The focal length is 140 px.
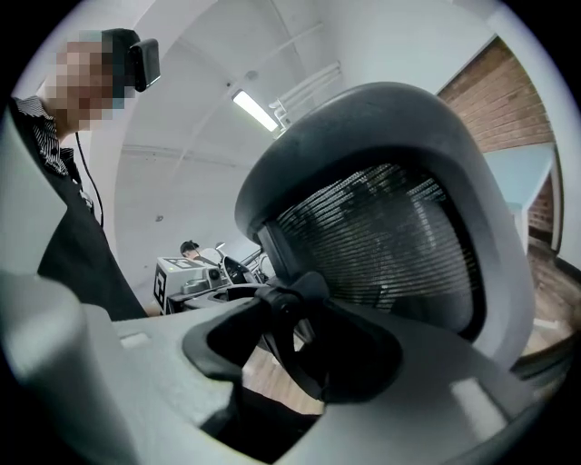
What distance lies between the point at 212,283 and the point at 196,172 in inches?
147.10

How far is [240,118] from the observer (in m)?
2.177

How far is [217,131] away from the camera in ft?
7.007

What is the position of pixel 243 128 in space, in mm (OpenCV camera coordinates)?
(-1040, -2288, 2501)

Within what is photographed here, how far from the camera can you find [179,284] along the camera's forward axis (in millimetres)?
155

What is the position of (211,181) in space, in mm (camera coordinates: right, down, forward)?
(-2281, -1472, 3457)

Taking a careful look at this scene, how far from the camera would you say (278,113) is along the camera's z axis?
6.143 feet

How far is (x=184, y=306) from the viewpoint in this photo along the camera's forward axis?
128mm

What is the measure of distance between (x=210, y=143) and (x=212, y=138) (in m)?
0.136

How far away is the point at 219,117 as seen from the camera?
1.869m

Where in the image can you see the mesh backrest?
[381,236]

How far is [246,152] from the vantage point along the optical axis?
3.348 metres

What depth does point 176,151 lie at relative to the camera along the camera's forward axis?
1877 millimetres

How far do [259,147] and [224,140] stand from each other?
122.0 centimetres
